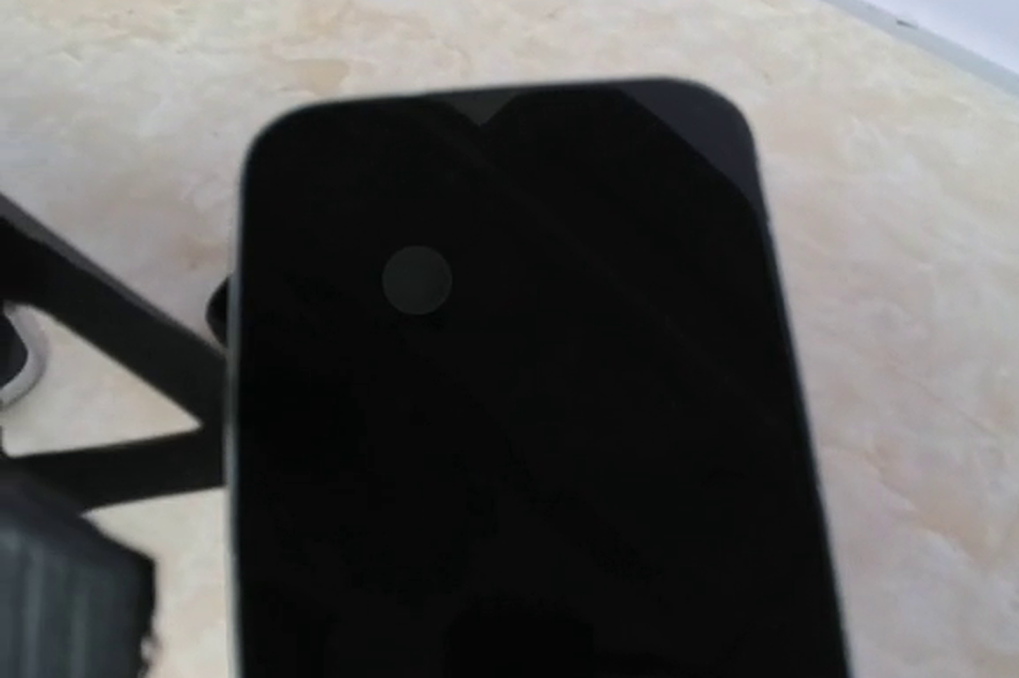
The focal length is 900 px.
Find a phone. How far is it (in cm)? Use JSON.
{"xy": [535, 583], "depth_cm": 10.0}
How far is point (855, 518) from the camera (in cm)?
26.8
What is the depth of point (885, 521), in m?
0.267
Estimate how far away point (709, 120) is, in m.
0.118
